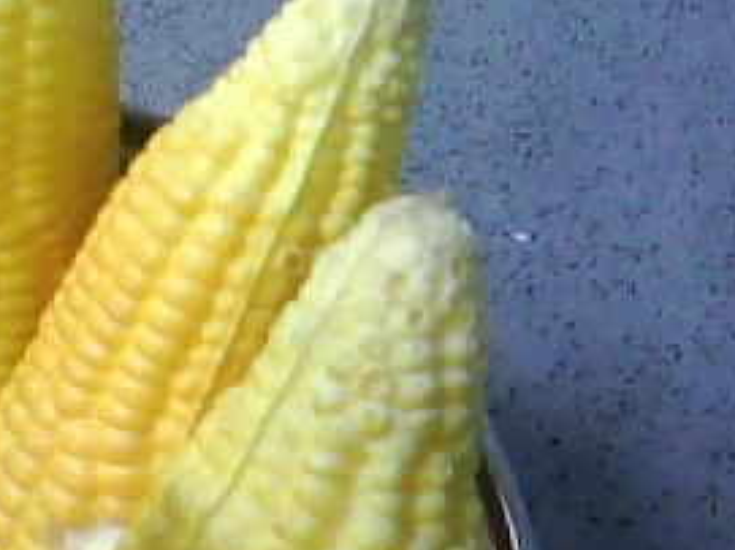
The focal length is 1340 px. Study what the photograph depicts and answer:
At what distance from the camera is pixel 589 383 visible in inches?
13.65

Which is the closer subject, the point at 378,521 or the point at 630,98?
the point at 378,521

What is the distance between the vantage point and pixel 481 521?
14.7cm

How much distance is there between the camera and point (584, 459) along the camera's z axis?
0.34 m

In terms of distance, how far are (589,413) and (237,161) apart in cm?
19.1

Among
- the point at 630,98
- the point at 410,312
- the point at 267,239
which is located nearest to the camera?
the point at 410,312

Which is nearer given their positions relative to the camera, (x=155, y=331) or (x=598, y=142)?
(x=155, y=331)

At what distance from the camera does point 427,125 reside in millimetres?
409

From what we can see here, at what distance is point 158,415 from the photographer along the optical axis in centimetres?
17.5

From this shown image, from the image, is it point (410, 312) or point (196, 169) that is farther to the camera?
point (196, 169)

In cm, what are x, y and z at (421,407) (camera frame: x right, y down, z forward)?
(0.5, 1.3, 13.7)

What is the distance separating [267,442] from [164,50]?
0.33 m

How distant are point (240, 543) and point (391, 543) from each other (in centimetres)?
1.5

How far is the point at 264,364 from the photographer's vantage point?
0.14 m

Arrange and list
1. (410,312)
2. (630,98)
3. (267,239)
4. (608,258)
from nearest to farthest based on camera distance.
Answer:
1. (410,312)
2. (267,239)
3. (608,258)
4. (630,98)

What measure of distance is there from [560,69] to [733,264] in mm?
90

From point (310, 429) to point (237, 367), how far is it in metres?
0.04

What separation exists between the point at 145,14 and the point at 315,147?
1.016ft

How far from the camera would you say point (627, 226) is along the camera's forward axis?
0.37 meters

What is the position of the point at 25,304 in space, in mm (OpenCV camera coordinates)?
(-51, 4, 203)

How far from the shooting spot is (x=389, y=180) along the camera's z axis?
178mm

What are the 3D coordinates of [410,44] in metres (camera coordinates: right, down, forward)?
(0.006, -0.030, 0.175)

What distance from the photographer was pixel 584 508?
32.7 cm
